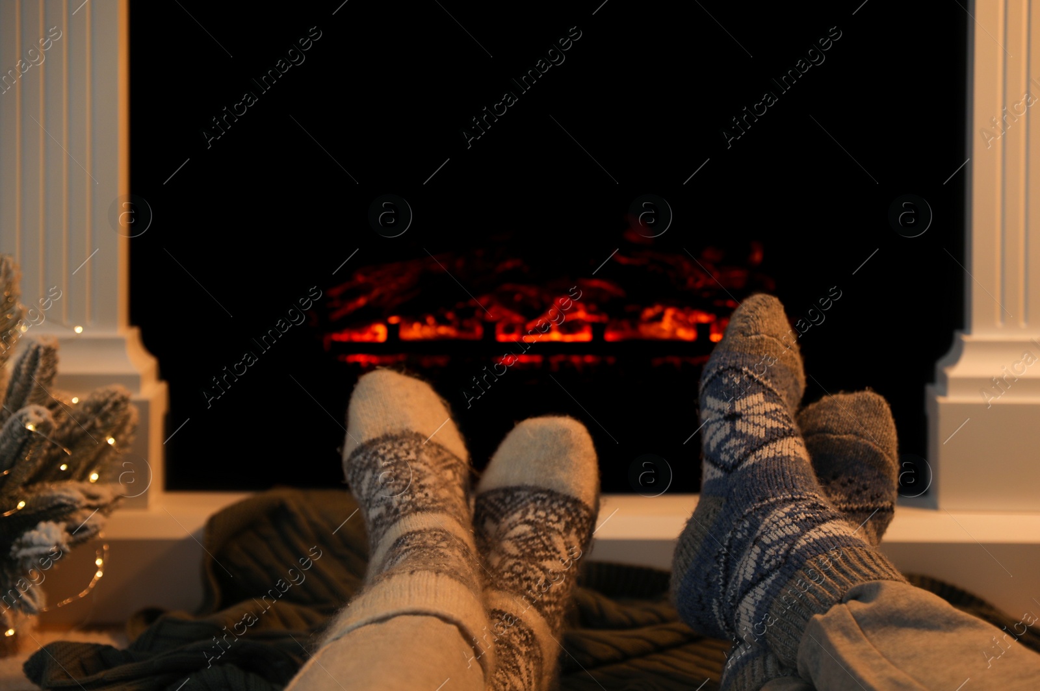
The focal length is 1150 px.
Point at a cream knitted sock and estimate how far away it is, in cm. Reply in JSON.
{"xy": [410, 509], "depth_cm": 90.2}
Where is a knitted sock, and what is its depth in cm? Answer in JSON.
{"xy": [762, 500], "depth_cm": 84.0}
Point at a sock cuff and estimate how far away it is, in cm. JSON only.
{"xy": [417, 603], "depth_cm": 70.6}
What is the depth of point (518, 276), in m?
1.222
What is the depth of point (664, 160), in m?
1.200
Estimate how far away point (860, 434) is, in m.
0.980
